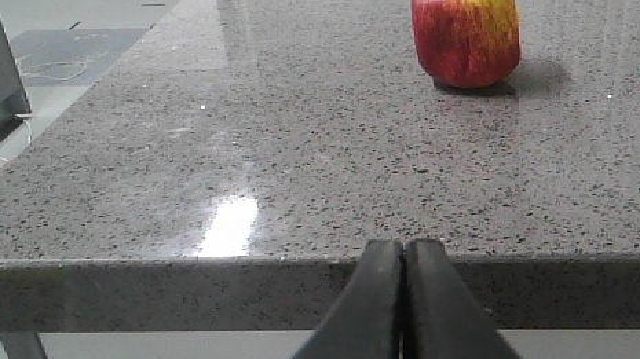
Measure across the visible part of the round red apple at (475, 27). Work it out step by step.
Real span: about 6.2 cm
Opposite edges: (413, 30), (519, 26)
Span in the image = sqrt((519 - 413)^2 + (30 - 26)^2) = 106 px
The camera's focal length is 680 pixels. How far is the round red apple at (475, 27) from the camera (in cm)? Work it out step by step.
Depth = focal length * real span / span in the image = 680 * 6.2 / 106 = 39.8 cm
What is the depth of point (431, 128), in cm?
37.4
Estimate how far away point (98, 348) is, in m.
0.313
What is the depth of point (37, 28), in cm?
318.5
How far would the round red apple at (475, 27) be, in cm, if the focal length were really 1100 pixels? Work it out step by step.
Depth = focal length * real span / span in the image = 1100 * 6.2 / 106 = 64.3 cm
